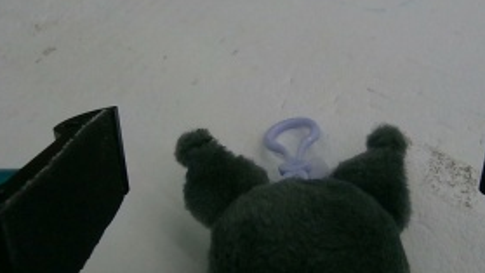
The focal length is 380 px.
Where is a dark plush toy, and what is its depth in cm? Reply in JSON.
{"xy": [306, 256], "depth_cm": 10.4}
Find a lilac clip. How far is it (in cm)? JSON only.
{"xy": [296, 167], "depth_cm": 17.6}
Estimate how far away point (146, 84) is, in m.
0.22
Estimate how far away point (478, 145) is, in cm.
17.9
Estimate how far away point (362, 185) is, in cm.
13.8
